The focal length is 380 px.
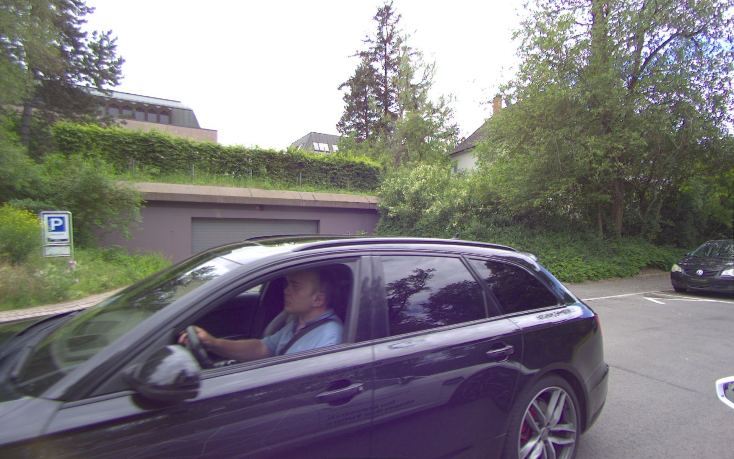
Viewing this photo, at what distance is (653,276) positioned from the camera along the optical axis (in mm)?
12181

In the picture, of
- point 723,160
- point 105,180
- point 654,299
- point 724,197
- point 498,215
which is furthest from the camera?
point 724,197

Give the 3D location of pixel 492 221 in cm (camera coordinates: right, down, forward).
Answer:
(447, -38, 1365)

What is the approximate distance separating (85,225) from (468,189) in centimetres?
1341

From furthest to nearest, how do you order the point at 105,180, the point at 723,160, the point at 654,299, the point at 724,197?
the point at 724,197 > the point at 723,160 > the point at 105,180 > the point at 654,299

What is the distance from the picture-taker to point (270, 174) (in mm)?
18359

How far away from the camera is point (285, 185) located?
59.7ft

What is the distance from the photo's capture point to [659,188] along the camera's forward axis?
53.4 feet

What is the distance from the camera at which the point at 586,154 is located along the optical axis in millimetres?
13238

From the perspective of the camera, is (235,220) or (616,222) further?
(235,220)

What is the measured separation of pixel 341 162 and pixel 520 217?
1007 cm

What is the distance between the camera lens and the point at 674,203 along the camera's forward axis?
15542mm

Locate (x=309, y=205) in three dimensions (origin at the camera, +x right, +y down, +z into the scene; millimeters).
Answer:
(-2866, -1189, 17764)

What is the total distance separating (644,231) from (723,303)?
24.5 feet

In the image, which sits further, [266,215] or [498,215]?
[266,215]

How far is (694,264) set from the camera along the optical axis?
984 centimetres

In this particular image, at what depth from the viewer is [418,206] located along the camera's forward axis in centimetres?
1579

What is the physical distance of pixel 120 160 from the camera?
15.2 m

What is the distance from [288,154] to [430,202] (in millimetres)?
7969

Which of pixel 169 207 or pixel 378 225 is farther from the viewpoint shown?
pixel 378 225

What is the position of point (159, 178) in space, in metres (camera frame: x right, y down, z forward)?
(-8.64, -2.11, 15.46)

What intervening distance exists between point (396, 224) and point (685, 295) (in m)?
10.3

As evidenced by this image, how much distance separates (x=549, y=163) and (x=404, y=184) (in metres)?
5.57
